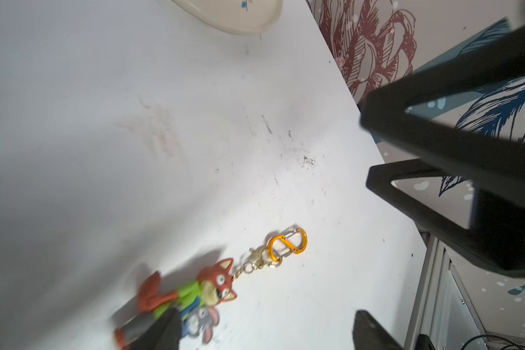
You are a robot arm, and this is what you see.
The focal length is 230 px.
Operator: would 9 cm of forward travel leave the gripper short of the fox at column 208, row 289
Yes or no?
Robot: No
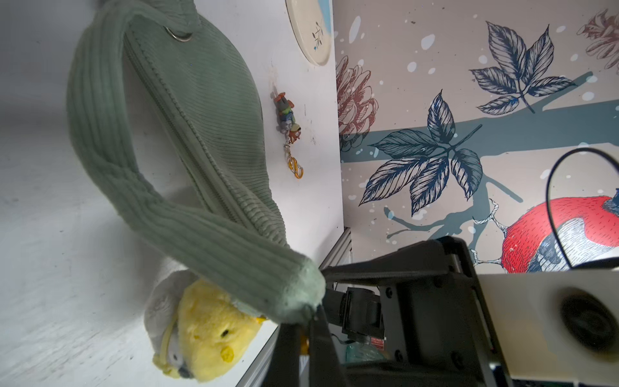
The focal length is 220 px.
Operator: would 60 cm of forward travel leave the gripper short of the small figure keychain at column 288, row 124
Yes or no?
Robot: No
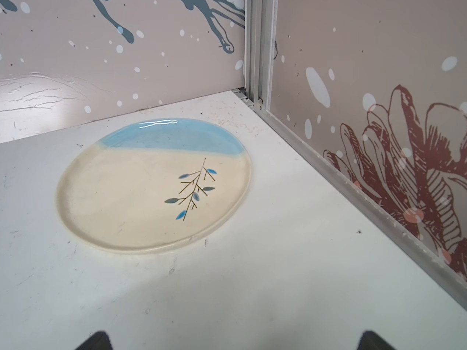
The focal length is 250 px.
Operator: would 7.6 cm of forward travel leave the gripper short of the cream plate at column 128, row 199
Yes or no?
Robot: Yes
